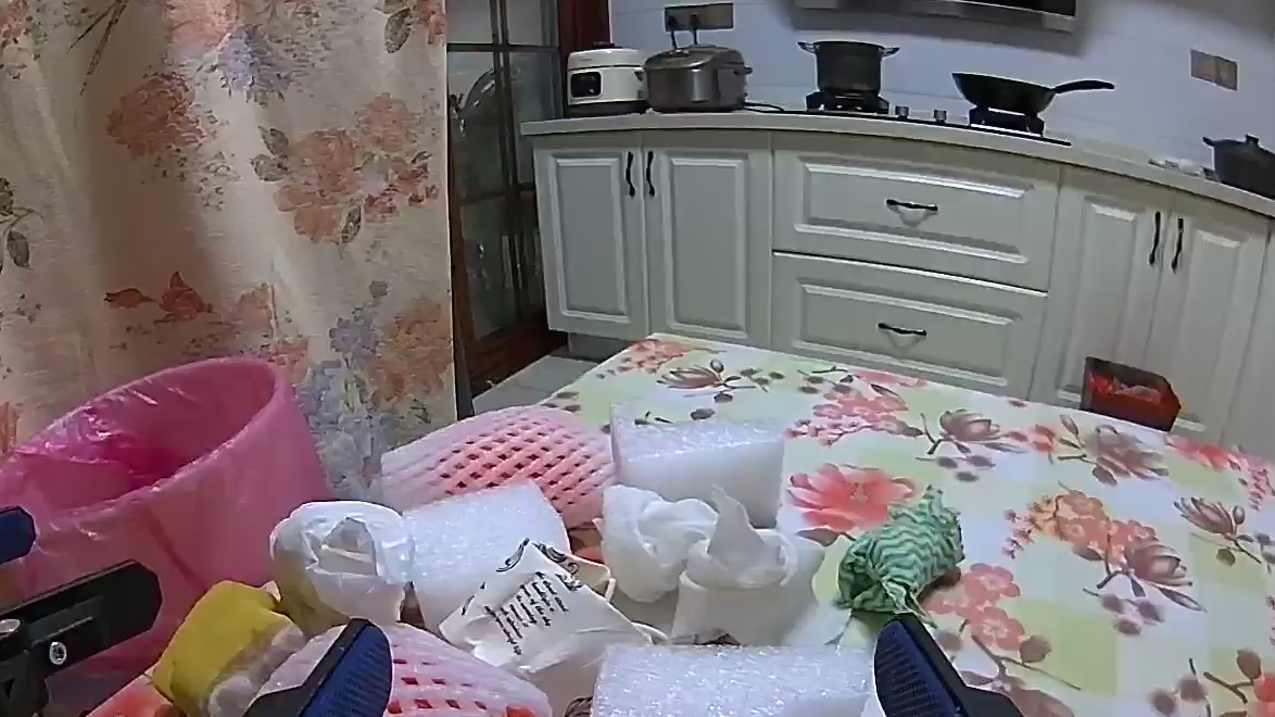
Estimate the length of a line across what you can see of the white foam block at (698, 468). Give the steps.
Physical size ≈ 8.8 cm
Opposite edges: (615, 457), (781, 479)
Apparent size = √((781 − 615)² + (479 − 457)²) = 167 px
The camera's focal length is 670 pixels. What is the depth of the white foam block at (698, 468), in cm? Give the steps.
Distance from the camera = focal length × physical size ÷ apparent size = 670 × 8.8 ÷ 167 = 35.3 cm
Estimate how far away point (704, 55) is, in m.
1.70
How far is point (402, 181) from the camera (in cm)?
65.3
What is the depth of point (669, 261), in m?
1.88
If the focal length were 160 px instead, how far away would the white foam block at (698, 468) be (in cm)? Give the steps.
Distance from the camera = focal length × physical size ÷ apparent size = 160 × 8.8 ÷ 167 = 8.4 cm
